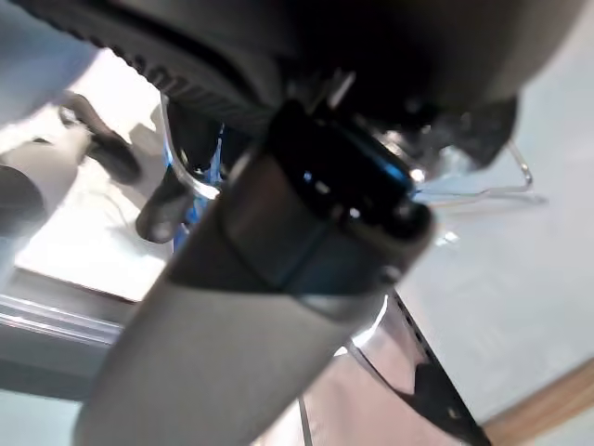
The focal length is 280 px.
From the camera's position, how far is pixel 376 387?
23.24 inches

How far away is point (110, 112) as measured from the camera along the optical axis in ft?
1.587

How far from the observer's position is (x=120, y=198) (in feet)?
1.874

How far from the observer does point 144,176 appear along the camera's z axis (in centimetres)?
55.4

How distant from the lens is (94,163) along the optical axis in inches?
20.75

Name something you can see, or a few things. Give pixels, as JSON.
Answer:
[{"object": "metal wire handle", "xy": [189, 180]}]

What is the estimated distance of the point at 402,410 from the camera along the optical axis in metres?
0.531

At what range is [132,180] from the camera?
0.554 metres

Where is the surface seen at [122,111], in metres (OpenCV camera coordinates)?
(-0.312, -0.214, 0.485)

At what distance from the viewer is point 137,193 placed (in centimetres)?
57.2
